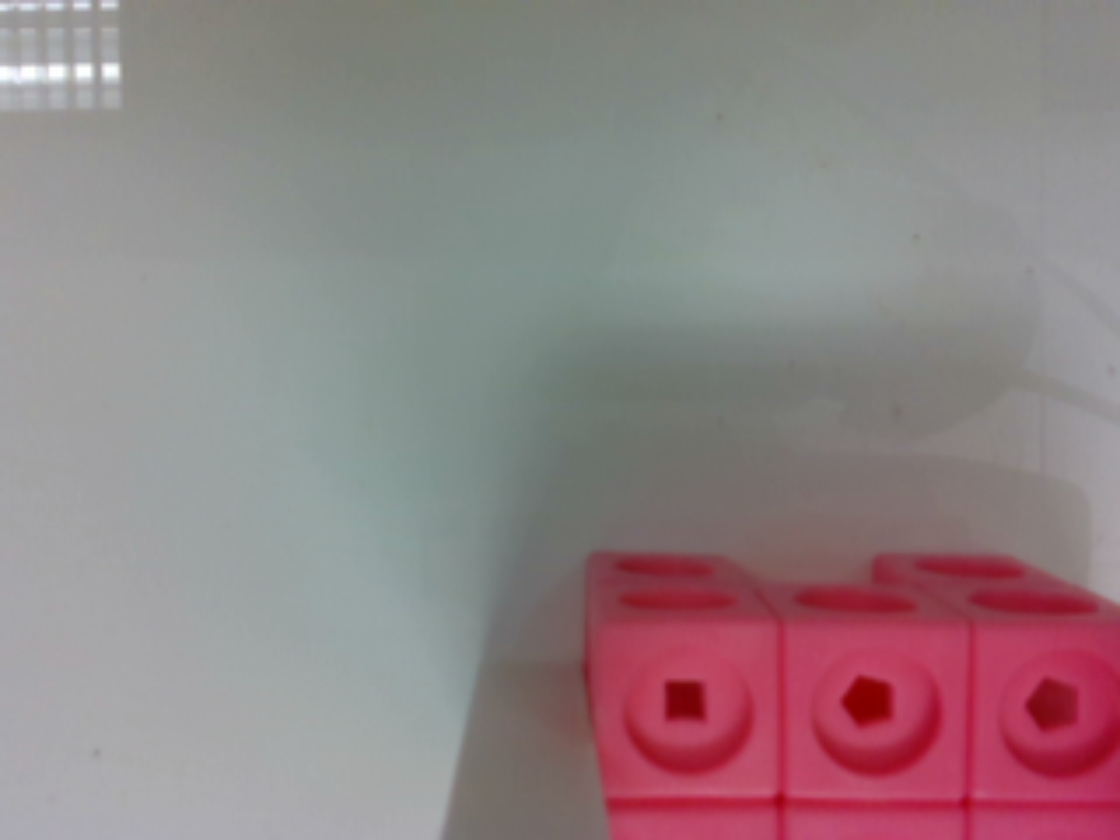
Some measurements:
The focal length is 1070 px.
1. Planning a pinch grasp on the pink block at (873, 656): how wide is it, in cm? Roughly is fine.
2 cm
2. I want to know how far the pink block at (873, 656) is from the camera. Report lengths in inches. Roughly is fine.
4 in
